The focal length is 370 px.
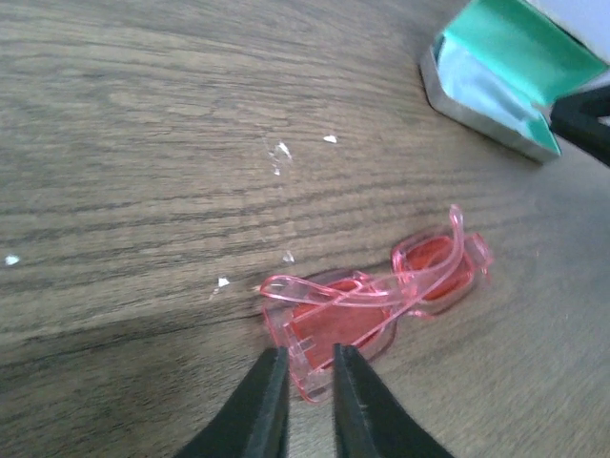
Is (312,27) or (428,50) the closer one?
(312,27)

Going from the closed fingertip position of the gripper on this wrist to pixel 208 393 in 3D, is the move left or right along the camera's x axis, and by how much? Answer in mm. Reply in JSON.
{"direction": "left", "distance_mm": 35}

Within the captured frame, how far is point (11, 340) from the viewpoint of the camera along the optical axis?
108mm

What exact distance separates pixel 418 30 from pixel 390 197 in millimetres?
245

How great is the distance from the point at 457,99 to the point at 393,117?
87 millimetres

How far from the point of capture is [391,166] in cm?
24.1

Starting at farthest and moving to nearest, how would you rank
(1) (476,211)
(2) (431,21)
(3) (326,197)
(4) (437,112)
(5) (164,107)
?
(2) (431,21) > (4) (437,112) > (1) (476,211) > (3) (326,197) > (5) (164,107)

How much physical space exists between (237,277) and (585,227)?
0.351m

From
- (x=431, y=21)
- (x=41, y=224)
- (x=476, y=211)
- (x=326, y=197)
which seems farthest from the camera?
(x=431, y=21)

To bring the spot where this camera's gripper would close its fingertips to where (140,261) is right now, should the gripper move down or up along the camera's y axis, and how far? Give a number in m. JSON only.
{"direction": "up", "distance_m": 0.024}

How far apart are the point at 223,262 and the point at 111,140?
0.069 metres

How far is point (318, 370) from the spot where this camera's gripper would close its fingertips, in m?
0.060

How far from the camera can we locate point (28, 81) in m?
0.148

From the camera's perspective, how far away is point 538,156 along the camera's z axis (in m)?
0.347

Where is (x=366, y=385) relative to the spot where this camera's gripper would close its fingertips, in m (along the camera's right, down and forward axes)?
(0.010, -0.006, -0.026)

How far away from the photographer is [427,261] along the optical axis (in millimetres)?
210

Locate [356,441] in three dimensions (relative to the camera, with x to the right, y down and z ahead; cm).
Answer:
(0.7, 3.0, 5.3)

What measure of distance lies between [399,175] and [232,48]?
0.422ft

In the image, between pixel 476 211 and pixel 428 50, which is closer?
pixel 476 211

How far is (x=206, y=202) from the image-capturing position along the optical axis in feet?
0.533

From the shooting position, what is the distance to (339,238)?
191 millimetres

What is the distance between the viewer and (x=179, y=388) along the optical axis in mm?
124

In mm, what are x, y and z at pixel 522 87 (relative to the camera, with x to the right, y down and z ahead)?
(208, -141, 360)

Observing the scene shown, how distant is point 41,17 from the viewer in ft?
0.541

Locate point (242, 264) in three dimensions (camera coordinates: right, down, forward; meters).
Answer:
(-0.028, 0.014, 0.157)

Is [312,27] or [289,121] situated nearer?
[289,121]

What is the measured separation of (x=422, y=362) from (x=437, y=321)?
1.06 inches
